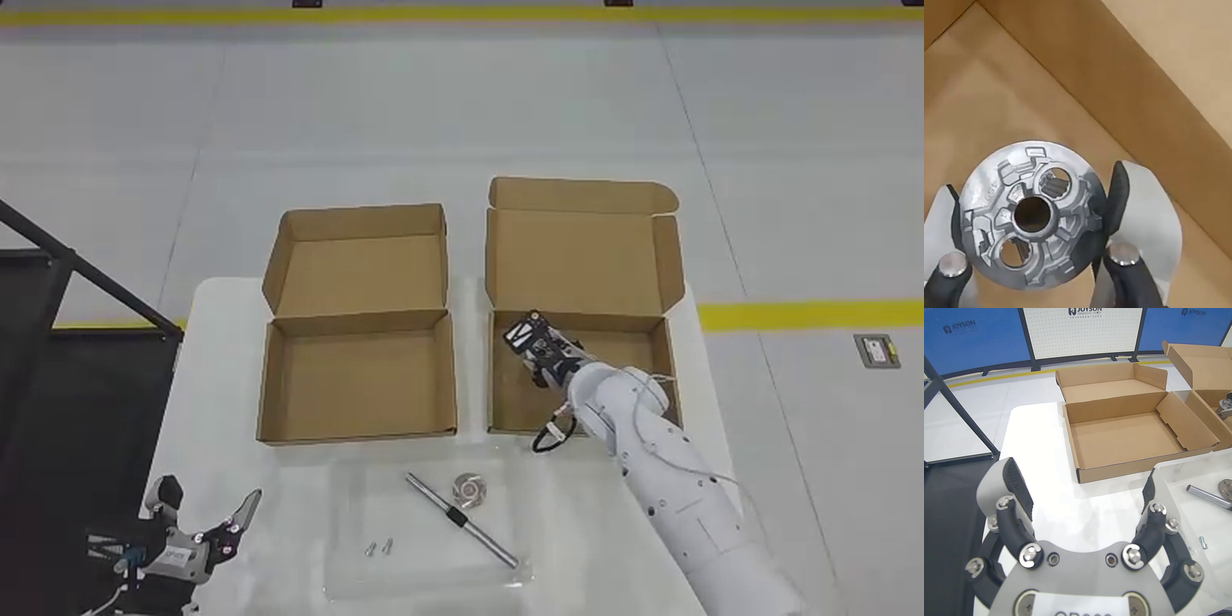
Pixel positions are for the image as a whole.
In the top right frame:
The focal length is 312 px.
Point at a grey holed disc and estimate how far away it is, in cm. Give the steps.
Pixel: (1030, 216)
Edges: (1032, 141), (1032, 289)
Size in the image = 289 - 141 = 148 px
True size ≈ 5.6 cm
Depth = focal length × true size / size in the image = 312 × 5.6 / 148 = 11.8 cm
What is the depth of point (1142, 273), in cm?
8.3
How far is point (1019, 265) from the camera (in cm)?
11.8
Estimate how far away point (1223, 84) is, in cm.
11.9
